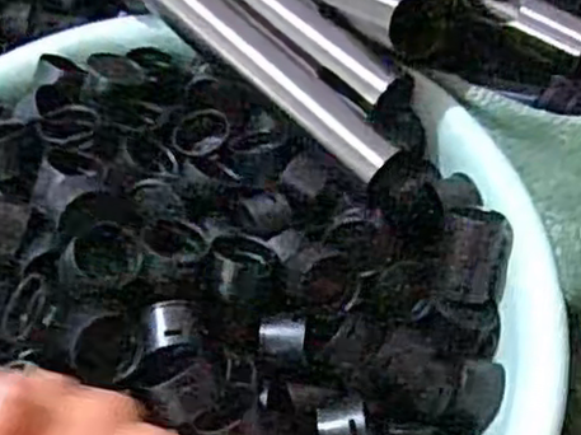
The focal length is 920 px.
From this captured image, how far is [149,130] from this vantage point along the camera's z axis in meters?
0.384

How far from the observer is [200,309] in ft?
1.081

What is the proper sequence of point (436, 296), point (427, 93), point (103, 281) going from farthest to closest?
point (427, 93), point (436, 296), point (103, 281)

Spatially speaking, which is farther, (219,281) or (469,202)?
(469,202)

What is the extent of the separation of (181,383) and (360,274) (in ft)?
0.262

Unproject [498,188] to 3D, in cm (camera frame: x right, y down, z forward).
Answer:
(8.3, -1.1, 36.2)

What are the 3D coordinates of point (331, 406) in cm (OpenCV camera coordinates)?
(1.5, 6.8, 33.0)

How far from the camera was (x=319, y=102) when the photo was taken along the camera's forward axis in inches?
14.50

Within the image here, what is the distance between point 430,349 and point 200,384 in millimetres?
90

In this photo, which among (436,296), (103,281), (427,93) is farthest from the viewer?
(427,93)

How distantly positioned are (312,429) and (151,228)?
92 mm

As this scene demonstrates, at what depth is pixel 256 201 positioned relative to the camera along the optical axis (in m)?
0.359

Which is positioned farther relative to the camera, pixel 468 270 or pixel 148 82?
pixel 148 82

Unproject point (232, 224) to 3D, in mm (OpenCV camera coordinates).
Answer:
(-22, 3, 348)

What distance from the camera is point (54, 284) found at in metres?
0.325

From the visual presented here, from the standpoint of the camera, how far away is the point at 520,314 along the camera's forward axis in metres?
0.339

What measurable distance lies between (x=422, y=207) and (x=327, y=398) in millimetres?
86

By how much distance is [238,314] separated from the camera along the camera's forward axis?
0.334m

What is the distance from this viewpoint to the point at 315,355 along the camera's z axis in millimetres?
336

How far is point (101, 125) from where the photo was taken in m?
0.376

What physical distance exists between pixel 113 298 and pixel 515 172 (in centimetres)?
16.3

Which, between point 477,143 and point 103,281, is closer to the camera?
point 103,281

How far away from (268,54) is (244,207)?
70 millimetres
